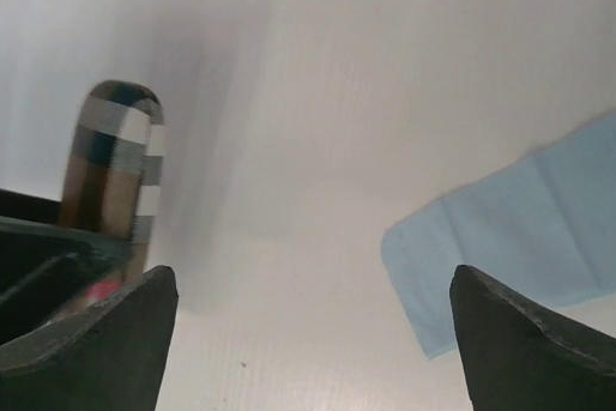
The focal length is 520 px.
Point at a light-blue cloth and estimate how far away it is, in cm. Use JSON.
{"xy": [592, 221], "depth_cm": 21.6}
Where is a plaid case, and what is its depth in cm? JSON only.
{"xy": [115, 158], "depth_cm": 26.3}
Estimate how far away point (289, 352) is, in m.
0.29
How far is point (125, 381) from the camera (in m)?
0.11
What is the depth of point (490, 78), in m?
0.24
